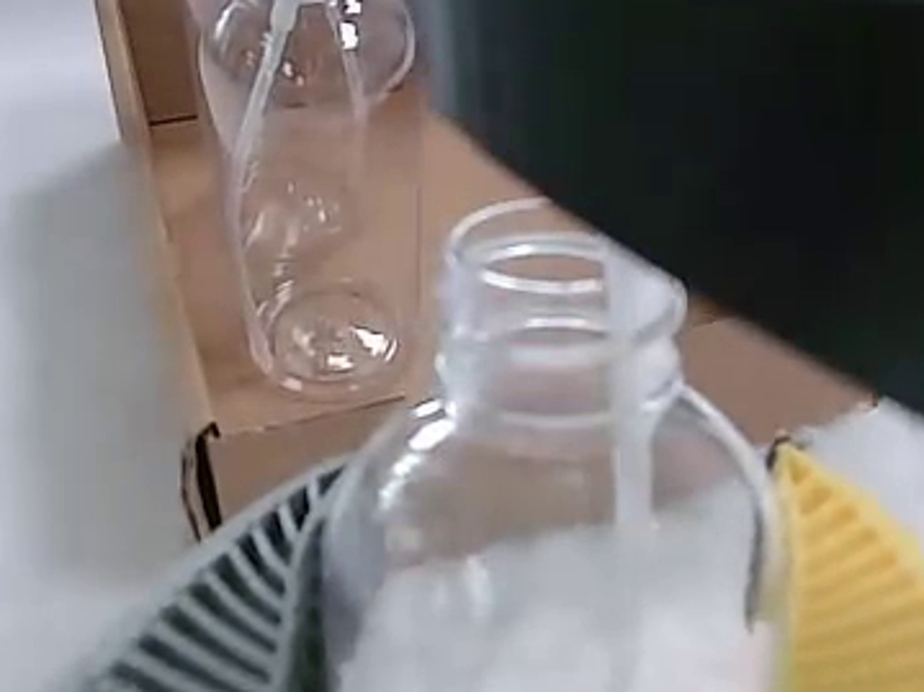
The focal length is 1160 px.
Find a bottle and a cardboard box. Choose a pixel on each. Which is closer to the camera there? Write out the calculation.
Bottle: pixel (549, 538), depth ≈ 9.6 cm
Cardboard box: pixel (258, 436), depth ≈ 20.3 cm
Depths: 9.6 < 20.3
Answer: bottle
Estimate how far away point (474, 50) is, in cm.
6.8
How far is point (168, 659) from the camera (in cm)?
8.7
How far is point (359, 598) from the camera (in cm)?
9.9
